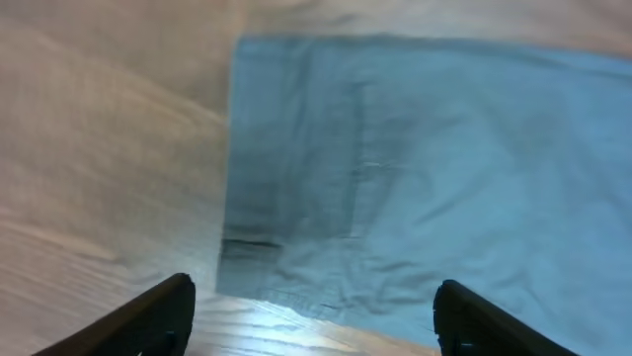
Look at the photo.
* **the shorts at <454, 169> lateral position vs fingertips:** Right by 12.4 centimeters.
* **gripper advance to level with the shorts at <454, 169>:** 19.2 centimeters.
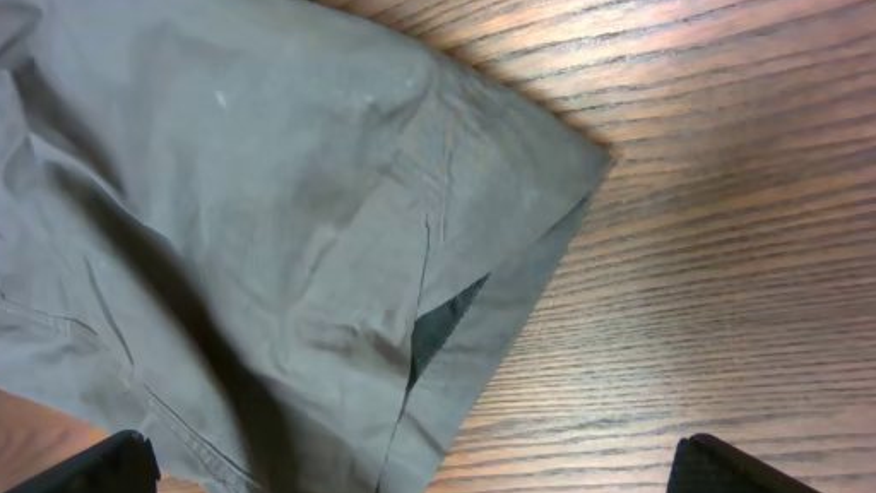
* **the shorts at <213, 211> lateral position vs fingertips:** Left by 9.2 centimeters.
* **gripper advance to level with the shorts at <213, 211>:** 16.7 centimeters.
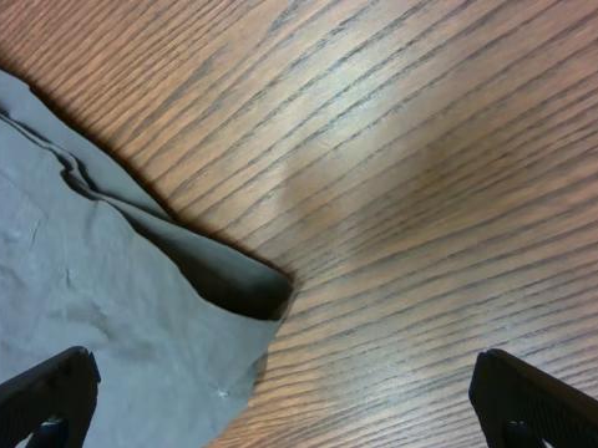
* **the leg hem at <227, 280> lateral position vs fingertips:** Left by 3.1 centimeters.
* **gripper advance to level with the leg hem at <227, 280>:** 11.0 centimeters.
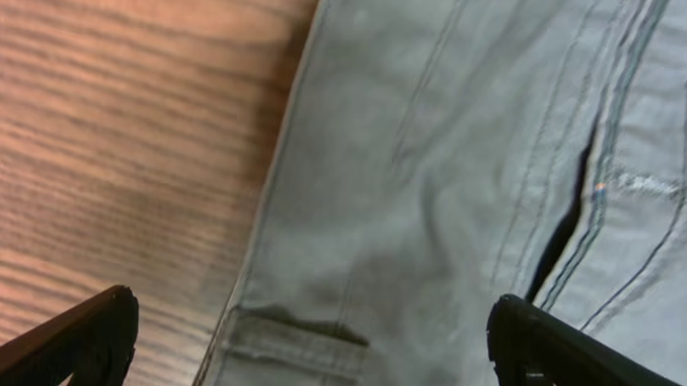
* **the slit pocket at <567, 223> lateral position vs fingertips:** Right by 10.2 centimeters.
* **gripper advance to level with the slit pocket at <567, 223>:** 6.1 centimeters.
